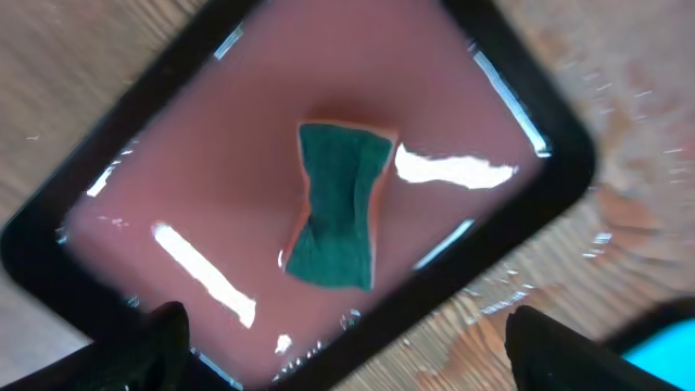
At which pixel can you see the green sponge, and how far away, in cm?
<339, 206>, 18.9 cm

From this vantage point, how far off is point <214, 348>, in cm? Reply in plain English.
The distance between the lens and point <214, 348> is 23.7 cm.

What's the depth of point <16, 199> in this frame, in cm? Reply in plain English.
Point <16, 199> sits 21.5 cm from the camera.

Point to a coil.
I don't see any coil in this image.

